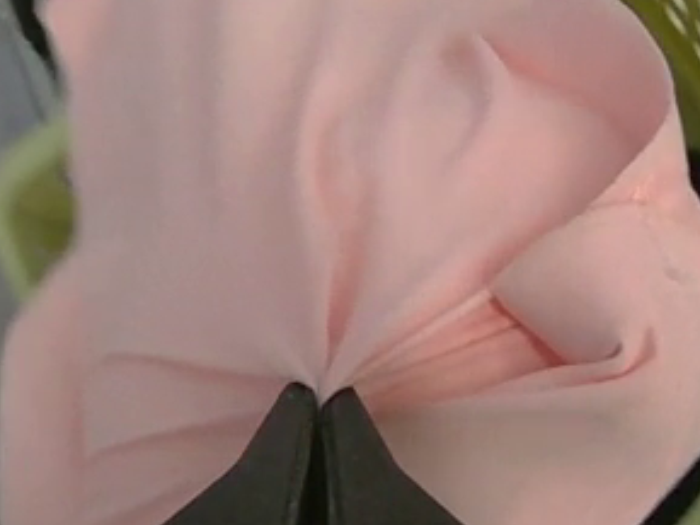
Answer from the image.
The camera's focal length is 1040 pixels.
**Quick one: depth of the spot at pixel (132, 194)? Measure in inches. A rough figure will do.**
6 in.

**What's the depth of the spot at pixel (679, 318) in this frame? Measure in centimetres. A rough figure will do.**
13 cm.

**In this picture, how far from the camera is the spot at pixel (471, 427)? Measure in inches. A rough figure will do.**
5 in.

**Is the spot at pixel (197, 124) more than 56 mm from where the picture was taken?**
Yep.

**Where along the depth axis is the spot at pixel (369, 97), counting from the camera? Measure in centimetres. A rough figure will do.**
14 cm.

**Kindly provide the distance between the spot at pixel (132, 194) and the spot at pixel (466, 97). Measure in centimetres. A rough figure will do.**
5 cm.

